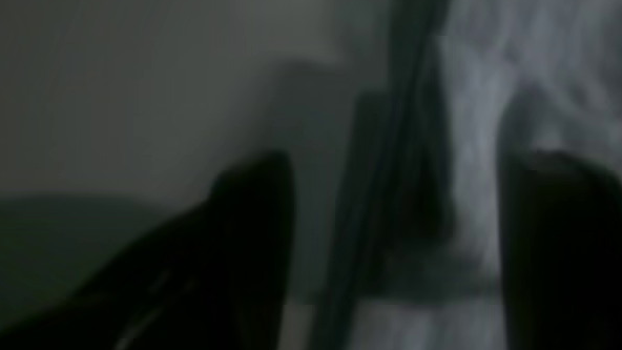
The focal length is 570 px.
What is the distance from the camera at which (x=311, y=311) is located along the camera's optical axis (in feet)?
0.41

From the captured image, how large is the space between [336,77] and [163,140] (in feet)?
0.14

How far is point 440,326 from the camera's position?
132 millimetres

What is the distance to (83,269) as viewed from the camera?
0.384ft

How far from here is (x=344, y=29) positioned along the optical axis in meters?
0.15

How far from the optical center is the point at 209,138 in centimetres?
13.1

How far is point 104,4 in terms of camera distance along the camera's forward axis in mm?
134

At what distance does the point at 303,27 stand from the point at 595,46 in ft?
0.28

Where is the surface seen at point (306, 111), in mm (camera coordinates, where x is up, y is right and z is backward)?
(15, 0, -139)

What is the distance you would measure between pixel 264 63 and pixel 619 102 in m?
0.10

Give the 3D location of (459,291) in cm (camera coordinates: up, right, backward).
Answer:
(-2.9, 3.6, -13.5)

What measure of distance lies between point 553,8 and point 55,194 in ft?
0.45

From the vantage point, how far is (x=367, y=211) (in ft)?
0.44

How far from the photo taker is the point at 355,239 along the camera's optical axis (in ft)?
0.44

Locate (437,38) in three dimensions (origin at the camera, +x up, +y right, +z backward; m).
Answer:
(0.036, 0.034, -0.150)

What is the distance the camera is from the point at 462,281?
13.5 cm

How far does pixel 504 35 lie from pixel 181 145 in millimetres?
91

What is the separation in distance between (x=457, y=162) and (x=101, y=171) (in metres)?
0.08
